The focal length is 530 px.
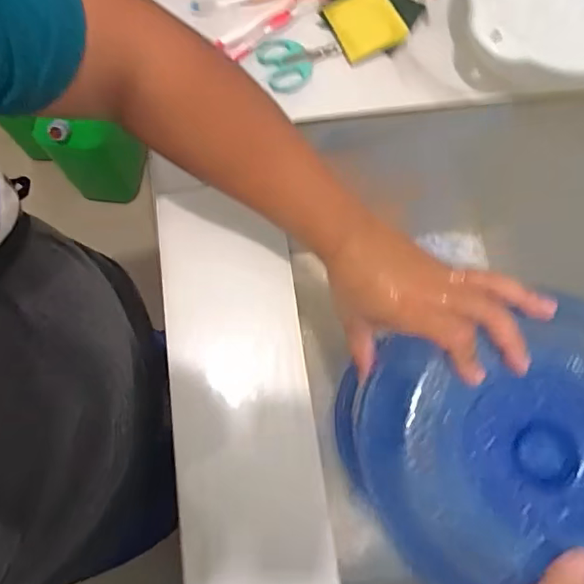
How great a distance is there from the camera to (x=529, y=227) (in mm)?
606

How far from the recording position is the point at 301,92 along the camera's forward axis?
555mm

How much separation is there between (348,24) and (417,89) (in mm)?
108

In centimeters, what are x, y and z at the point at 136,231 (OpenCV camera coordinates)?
(-42.3, -16.7, 139.7)

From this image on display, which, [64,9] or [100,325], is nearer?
[64,9]

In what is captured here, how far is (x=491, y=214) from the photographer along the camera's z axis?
0.607 meters

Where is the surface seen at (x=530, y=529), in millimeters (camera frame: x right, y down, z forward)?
(165, 162, 408)

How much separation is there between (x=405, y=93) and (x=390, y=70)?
0.103ft

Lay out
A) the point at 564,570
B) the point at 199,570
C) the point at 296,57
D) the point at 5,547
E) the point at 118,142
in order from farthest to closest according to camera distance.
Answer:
1. the point at 118,142
2. the point at 296,57
3. the point at 199,570
4. the point at 564,570
5. the point at 5,547

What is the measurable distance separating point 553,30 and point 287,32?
0.986 feet

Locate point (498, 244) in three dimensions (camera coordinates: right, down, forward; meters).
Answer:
(0.231, -0.057, 0.613)

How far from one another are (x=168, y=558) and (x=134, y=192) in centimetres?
86.3

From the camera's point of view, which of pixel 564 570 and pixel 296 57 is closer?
pixel 564 570

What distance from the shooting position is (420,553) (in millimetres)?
437

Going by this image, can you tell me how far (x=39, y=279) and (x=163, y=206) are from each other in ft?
0.616

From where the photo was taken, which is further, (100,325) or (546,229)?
(546,229)

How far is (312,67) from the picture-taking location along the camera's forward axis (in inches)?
21.95

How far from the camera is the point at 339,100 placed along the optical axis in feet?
1.837

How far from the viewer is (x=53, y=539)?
36.8 cm

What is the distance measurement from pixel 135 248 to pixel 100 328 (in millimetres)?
1046

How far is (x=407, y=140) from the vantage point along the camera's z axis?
58.0cm

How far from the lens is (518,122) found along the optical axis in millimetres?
574

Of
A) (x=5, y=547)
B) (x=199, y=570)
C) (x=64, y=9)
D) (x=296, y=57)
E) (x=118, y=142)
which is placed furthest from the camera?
(x=118, y=142)
